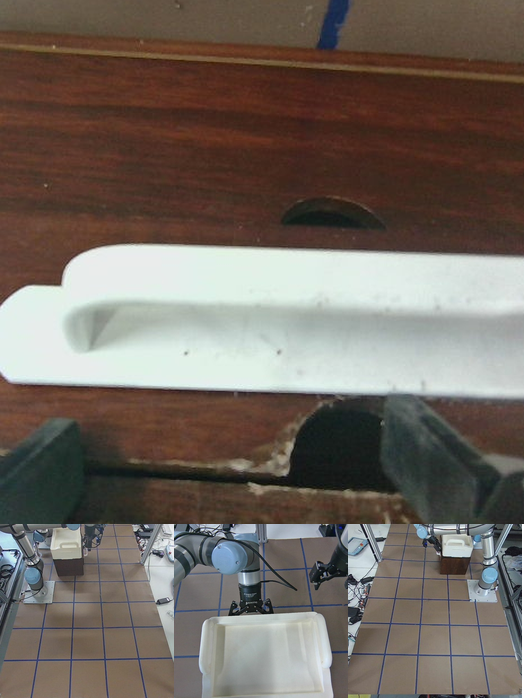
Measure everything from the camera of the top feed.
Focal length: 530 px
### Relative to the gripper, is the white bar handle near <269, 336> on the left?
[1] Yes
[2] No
2

